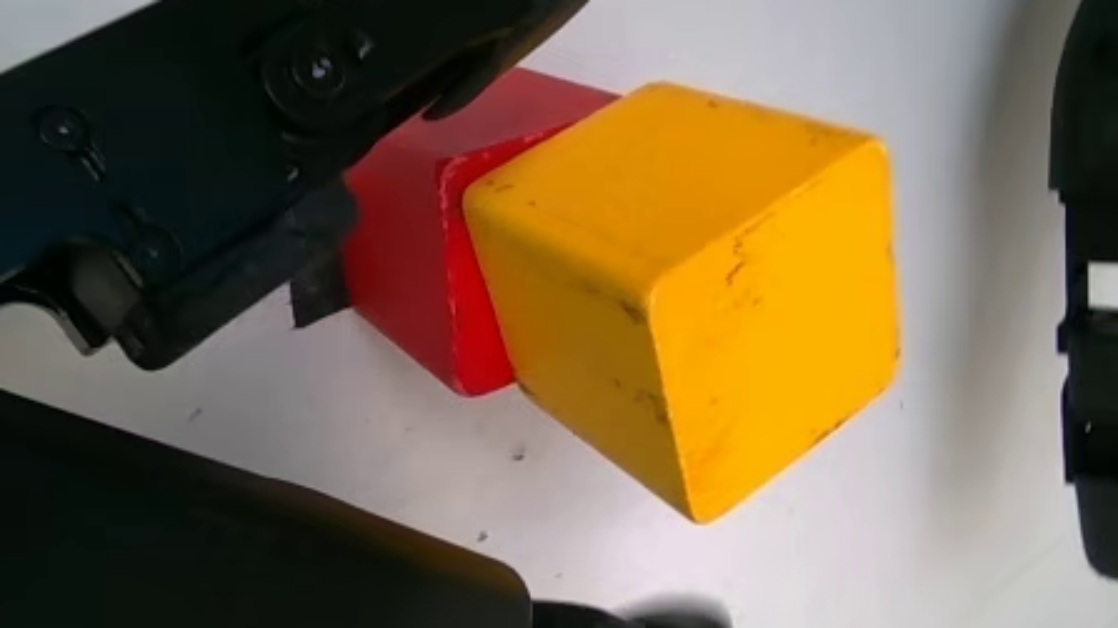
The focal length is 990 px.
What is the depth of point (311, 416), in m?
0.225
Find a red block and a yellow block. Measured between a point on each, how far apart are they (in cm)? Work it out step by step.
Red block: at (416, 283), depth ~ 18.2 cm
Yellow block: at (689, 266), depth ~ 12.8 cm
Offset across the image ~ 3.7 cm
Depth offset = 18.2 - 12.8 = 5.4 cm
Straight-line distance = sqrt(offset across the image**2 + depth offset**2) = sqrt(3.7**2 + 5.4**2) = 6.5 cm
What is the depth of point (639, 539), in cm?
30.3
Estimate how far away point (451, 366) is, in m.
0.180
